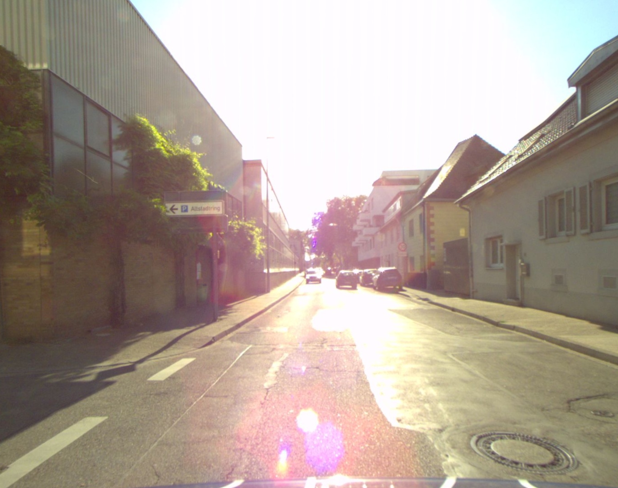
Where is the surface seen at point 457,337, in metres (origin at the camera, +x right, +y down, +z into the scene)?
(3.39, 2.16, 9.22)

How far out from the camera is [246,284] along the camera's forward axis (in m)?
26.3

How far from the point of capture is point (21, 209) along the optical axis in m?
8.27

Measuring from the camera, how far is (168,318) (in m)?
13.0

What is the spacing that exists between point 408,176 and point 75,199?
55.3 metres

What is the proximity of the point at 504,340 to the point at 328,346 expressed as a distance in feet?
12.5

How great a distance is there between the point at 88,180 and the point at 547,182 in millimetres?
12346

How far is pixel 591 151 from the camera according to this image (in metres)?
10.1

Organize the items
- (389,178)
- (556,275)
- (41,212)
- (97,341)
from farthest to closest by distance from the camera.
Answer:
(389,178)
(556,275)
(97,341)
(41,212)

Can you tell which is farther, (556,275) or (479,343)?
(556,275)

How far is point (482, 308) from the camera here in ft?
45.6

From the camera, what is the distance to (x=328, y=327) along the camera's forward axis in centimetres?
1099

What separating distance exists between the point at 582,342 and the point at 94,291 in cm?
1061

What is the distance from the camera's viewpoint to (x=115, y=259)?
414 inches

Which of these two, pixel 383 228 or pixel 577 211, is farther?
pixel 383 228

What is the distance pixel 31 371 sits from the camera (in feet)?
22.8

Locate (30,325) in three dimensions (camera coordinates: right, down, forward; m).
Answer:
(-5.52, 1.63, 8.11)

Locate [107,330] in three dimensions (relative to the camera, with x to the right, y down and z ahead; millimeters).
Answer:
(-4969, 2155, 10083)

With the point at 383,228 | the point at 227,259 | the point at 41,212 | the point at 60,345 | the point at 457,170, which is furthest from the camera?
the point at 383,228

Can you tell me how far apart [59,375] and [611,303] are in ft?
37.1

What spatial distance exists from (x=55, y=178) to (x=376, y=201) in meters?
53.2

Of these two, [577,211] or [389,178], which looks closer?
[577,211]

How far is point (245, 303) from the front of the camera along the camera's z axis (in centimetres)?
1940
